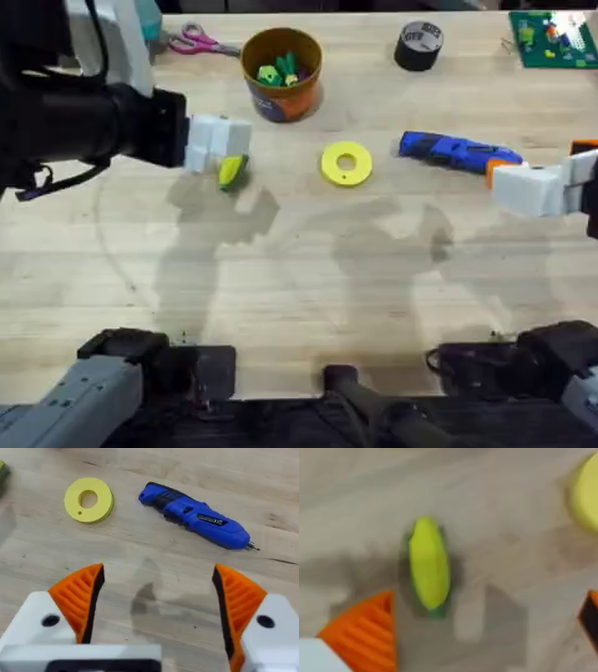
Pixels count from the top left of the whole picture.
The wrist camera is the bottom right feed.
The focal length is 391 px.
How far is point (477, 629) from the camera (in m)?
0.38
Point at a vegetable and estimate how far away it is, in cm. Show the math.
Position in the image: (429, 563)
Opposite edges: (408, 566), (450, 566)
Span in the image = 450 - 408 = 42 px
True span ≈ 3.8 cm
Distance from the camera = focal length × true span / span in the image = 391 × 3.8 / 42 = 35.4 cm
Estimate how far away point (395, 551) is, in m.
0.38
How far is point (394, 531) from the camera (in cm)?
38.4
